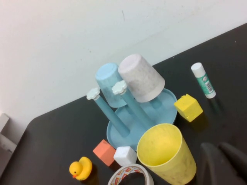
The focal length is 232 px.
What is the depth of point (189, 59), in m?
0.545
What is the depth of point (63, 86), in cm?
72.8
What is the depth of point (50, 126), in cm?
71.4
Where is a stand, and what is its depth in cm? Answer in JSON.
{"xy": [128, 126], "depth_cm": 49.5}
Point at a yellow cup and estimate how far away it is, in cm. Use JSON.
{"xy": [167, 154], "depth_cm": 35.8}
